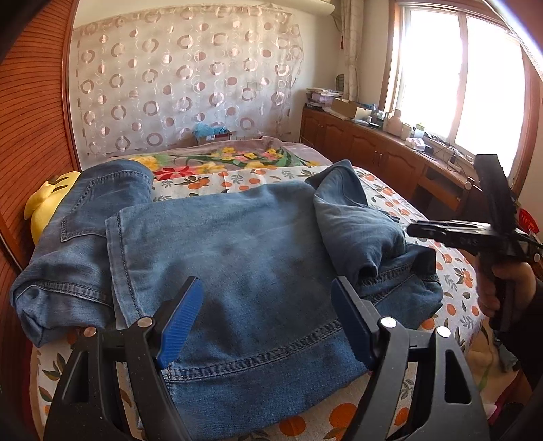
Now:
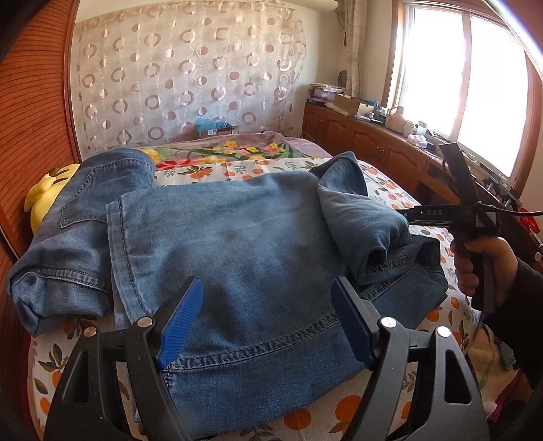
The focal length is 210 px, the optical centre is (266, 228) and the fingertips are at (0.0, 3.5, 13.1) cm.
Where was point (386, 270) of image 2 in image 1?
[380, 282]
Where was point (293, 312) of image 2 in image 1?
[287, 325]
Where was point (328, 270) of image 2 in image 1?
[322, 283]
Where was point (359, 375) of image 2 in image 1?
[353, 383]
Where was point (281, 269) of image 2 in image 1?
[276, 283]
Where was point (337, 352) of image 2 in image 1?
[330, 364]
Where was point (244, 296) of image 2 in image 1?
[240, 310]
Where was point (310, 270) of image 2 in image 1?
[305, 282]
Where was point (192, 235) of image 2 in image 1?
[189, 249]
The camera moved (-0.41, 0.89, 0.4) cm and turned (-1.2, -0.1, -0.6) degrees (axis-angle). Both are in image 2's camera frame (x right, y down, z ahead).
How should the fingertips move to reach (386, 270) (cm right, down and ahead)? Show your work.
Match in image 1: (380, 282)
Lens distortion: too large to triangulate
Depth ≈ 16.9 cm
Right of the camera ≈ 11.1 cm
Down from the camera ≈ 3.9 cm
Offset = (right, down, depth) - fingertips = (11.1, 3.9, 16.9) - (0.0, 3.5, 13.1) = (11.1, 0.4, 3.8) cm
Would closing now pinch that exact spot? no
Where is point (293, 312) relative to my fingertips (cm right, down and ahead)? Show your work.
Match in image 1: (287, 325)
Lens distortion: small
With the camera's turn undone = (287, 325) rotated by (1.2, 0.1, 0.6) degrees = (286, 320)
Parallax in y = 320 - 312 = 8 px, too small to triangulate
Depth ≈ 14.3 cm
Right of the camera ≈ 1.9 cm
Down from the camera ≈ 6.1 cm
Offset = (right, down, depth) - fingertips = (1.9, 6.1, 14.3) - (0.0, 3.5, 13.1) = (1.9, 2.6, 1.2) cm
Would closing now pinch that exact spot? no
